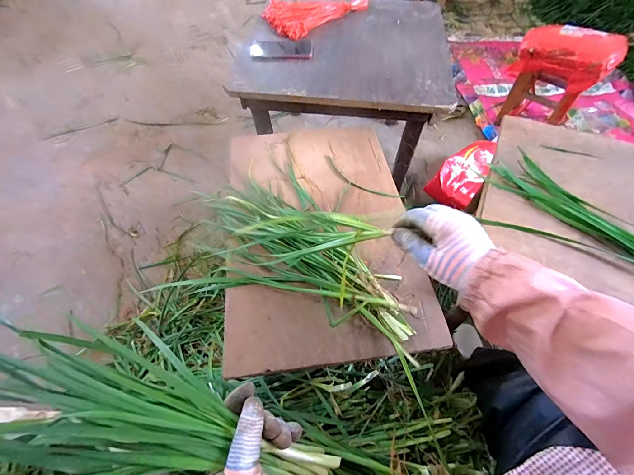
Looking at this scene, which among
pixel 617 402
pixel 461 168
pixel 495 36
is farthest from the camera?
pixel 495 36

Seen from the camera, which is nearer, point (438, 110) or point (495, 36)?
point (438, 110)

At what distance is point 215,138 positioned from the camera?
1289 millimetres

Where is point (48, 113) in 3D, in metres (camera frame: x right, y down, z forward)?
(-1.256, -0.579, 1.430)

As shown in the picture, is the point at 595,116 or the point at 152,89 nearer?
the point at 595,116

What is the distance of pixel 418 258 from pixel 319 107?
0.569 metres

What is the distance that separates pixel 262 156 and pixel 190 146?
0.721m

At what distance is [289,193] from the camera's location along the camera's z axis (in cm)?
63.4

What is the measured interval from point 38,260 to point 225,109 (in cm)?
90.7

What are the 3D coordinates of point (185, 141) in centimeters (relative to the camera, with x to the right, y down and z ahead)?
(-55.3, -40.3, 128.1)

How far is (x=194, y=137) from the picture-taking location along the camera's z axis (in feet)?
4.242

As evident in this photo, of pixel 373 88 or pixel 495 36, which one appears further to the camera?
pixel 495 36

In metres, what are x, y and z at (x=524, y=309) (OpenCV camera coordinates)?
(0.187, 0.065, 0.276)

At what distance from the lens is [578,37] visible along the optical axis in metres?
0.991

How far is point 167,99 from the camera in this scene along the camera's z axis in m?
1.454

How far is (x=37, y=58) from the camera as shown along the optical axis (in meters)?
1.646

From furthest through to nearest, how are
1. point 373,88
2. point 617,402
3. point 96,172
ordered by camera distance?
1. point 96,172
2. point 373,88
3. point 617,402

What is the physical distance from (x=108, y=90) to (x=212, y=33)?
71.7cm

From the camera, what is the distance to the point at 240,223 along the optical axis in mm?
596

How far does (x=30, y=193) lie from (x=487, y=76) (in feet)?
6.588

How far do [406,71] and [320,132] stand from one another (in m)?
0.279

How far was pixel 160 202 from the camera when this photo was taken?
1.097 meters

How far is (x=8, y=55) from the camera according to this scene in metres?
1.648
